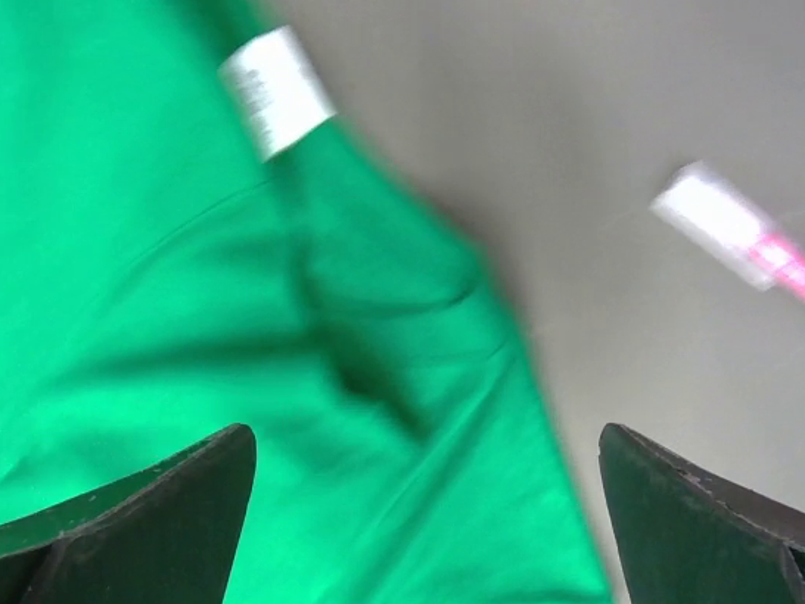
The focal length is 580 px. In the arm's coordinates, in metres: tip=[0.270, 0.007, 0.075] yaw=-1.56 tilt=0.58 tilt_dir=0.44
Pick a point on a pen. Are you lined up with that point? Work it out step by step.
Pen: pixel (793, 273)
Spot straight below the gripper: (472, 358)
Gap right in the image ≈ 0.095 m
Gap up in the image ≈ 0.037 m
Image right, in the arm's axes = (cos(yaw), sin(yaw)) = (cos(-1.56), sin(-1.56)) = (0.011, -1.000)
Image up, in the arm's axes = (-sin(yaw), cos(yaw)) = (1.000, 0.011)
Move = gap right × image right + gap up × image up = 0.095 × (0.011, -1.000) + 0.037 × (1.000, 0.011) = (0.038, -0.095) m
New position = tip + move = (0.270, 0.007) + (0.038, -0.095) = (0.308, -0.088) m
Distance to move = √(0.038² + (-0.095)²) = 0.102 m
Lined up (within 0.02 m)? 0.102 ≥ 0.02, so no
